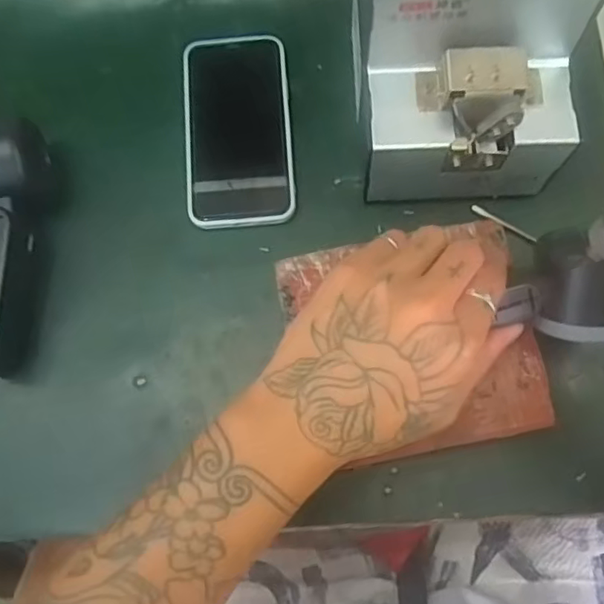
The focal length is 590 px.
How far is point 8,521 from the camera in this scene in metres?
0.382

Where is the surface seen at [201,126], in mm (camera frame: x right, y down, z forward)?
(-72, -126, 428)

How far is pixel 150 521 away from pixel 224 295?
0.556ft

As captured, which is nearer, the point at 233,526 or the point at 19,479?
the point at 233,526

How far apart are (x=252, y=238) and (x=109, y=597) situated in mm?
232

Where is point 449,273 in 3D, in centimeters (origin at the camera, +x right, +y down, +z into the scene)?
(7.1, -1.4, 28.2)

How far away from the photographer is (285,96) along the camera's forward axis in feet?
1.413

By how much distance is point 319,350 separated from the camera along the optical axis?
0.283 meters

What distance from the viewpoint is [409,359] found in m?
0.267

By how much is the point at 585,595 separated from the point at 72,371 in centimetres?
44.2

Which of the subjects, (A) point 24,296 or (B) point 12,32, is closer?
(A) point 24,296

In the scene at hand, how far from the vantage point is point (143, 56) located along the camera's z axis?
44.9 centimetres

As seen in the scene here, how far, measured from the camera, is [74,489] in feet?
1.301

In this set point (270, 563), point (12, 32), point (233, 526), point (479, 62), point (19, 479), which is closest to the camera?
point (233, 526)

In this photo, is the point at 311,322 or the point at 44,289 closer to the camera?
the point at 311,322

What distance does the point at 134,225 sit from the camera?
0.423 meters

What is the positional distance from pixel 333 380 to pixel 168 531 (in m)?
0.099

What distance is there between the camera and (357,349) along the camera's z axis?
27.3 centimetres

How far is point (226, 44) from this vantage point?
44.6 cm

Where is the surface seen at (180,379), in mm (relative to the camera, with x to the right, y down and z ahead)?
(-78, 50, 392)

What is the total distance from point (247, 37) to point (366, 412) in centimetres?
31.2

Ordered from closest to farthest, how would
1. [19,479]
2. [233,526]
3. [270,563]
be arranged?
[233,526] → [19,479] → [270,563]

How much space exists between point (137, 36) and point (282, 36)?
0.109 meters
